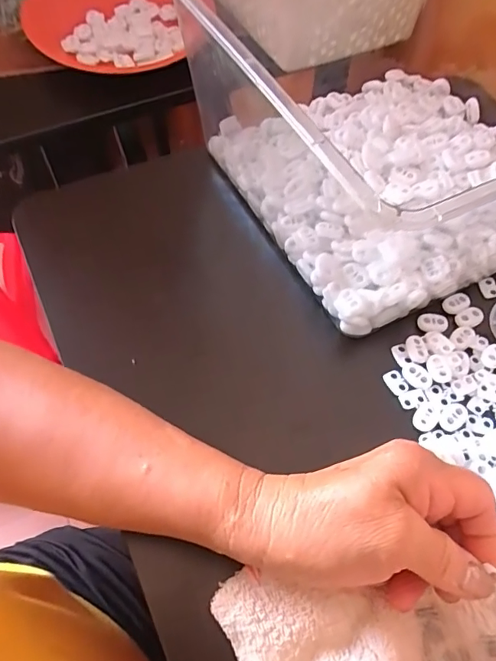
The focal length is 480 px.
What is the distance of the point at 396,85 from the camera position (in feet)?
1.63

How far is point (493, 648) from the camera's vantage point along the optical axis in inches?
9.14

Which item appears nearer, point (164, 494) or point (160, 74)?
point (164, 494)

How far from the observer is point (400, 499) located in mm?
201

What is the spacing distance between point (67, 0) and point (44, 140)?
0.574ft

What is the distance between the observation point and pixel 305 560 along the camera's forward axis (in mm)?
201

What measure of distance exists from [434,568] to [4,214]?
2.623ft

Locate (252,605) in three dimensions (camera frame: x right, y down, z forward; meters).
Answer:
(0.003, 0.146, 0.237)

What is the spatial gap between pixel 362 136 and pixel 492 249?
0.15 metres

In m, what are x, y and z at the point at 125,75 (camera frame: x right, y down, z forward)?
(-0.118, -0.244, 0.499)

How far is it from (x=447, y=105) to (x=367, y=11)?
13.8cm

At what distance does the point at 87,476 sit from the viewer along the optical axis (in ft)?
0.79

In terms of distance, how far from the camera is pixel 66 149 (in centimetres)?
52.8

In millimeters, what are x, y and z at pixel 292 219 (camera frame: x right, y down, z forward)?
(37, -84, 387)

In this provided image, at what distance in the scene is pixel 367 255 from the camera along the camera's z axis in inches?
14.29

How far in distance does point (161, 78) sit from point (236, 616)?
0.48 metres

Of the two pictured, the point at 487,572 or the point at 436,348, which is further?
the point at 436,348

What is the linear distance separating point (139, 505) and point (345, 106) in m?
0.42

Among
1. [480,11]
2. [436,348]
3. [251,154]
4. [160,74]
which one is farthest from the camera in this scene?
[480,11]

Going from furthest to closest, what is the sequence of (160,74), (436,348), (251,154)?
1. (160,74)
2. (251,154)
3. (436,348)

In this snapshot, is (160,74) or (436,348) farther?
(160,74)

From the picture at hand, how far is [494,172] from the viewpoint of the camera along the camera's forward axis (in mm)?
415

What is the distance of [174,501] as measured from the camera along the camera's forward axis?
0.22m
